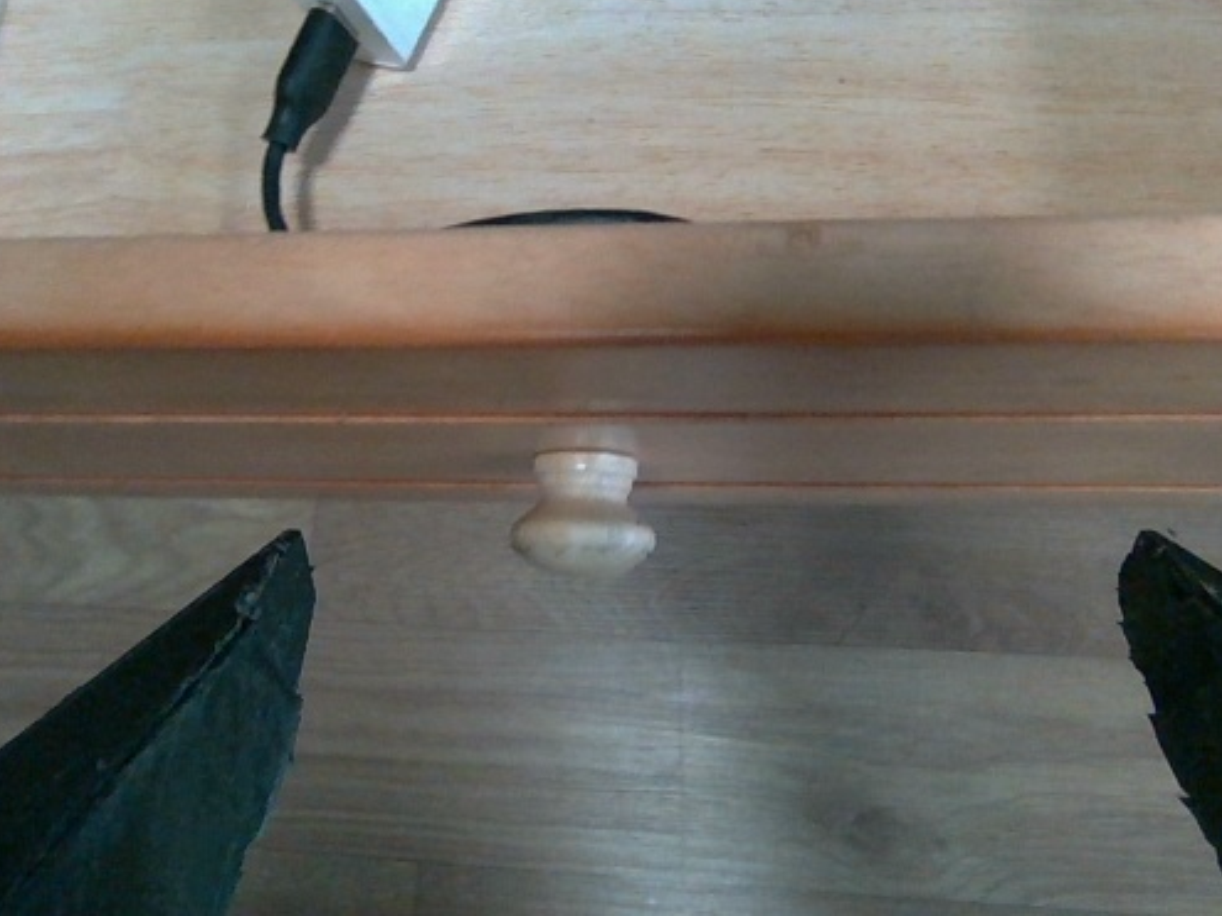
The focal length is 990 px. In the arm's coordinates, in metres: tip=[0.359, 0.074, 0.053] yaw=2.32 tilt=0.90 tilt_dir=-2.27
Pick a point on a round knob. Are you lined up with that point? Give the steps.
Round knob: at (583, 509)
Going straight down, the gripper lands at: (748, 679)
Error right in the image ≈ -0.022 m
Error up in the image ≈ 0.016 m
Image right, in the arm's axes = (cos(yaw), sin(yaw)) = (cos(2.32), sin(2.32)) = (-0.681, 0.732)
Image up, in the arm's axes = (-sin(yaw), cos(yaw)) = (-0.732, -0.681)
Move = error right * image right + error up * image up = -0.022 * (-0.681, 0.732) + 0.016 * (-0.732, -0.681) = (0.003, -0.027) m
Target = tip + move = (0.359, 0.074) + (0.003, -0.027) = (0.362, 0.047) m
Distance to move = sqrt(0.003^2 + (-0.027)^2) = 0.027 m
Lined up (within 0.02 m)? 0.027 >= 0.02, so no
